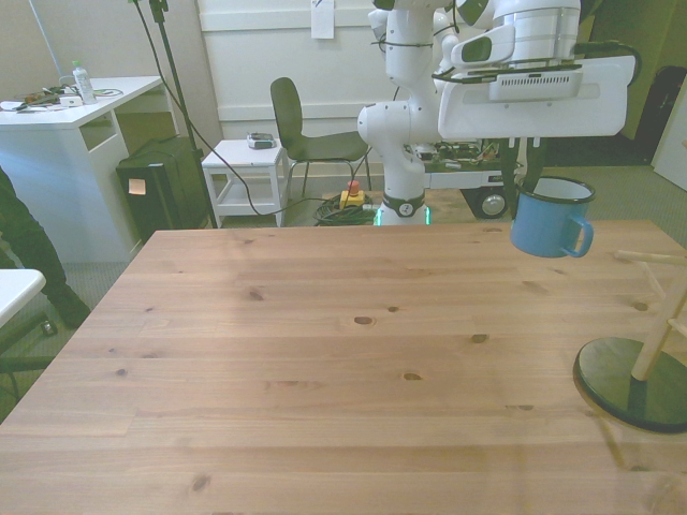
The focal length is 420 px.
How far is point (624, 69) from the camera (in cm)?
43.3
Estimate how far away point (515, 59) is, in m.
0.44
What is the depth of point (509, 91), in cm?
47.3
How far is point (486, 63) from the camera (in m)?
0.46
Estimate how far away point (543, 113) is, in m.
0.47
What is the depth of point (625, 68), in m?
0.44
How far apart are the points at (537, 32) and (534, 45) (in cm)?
1.2
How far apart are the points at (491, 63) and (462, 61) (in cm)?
3.1
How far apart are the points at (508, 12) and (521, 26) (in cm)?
2.2
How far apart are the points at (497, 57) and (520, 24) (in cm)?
3.5
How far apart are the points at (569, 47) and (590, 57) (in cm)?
3.7
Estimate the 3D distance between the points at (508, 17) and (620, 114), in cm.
15.7
